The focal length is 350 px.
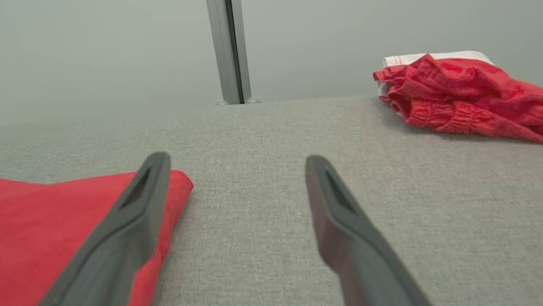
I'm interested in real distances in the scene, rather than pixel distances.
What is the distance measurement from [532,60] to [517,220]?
60.7 cm

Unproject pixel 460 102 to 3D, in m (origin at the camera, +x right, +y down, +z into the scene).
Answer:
(0.173, -0.048, 0.331)

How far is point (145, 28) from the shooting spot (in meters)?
0.691

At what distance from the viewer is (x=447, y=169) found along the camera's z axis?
29.9 centimetres

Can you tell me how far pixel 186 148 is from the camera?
1.163ft

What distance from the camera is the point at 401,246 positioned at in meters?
0.234

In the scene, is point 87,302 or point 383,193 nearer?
point 87,302

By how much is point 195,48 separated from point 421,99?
0.508 metres

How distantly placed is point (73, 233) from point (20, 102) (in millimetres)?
788

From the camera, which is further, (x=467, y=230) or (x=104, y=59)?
(x=104, y=59)

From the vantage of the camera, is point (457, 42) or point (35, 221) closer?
point (35, 221)

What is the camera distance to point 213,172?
31.3 centimetres

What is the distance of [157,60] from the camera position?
727 mm

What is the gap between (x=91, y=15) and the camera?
68.1 centimetres

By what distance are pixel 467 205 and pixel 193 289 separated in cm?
20.3

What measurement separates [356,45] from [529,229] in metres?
0.529

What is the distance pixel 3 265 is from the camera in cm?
19.4

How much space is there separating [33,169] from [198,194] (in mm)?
201

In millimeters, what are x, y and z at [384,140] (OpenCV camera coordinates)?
(108, -13, 345)

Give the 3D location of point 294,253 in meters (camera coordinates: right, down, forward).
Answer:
(0.014, 0.066, 0.233)

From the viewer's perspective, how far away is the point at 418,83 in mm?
326

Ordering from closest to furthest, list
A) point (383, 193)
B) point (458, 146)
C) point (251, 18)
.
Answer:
point (383, 193)
point (458, 146)
point (251, 18)

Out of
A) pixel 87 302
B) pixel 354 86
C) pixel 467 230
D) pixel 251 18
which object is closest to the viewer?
pixel 87 302
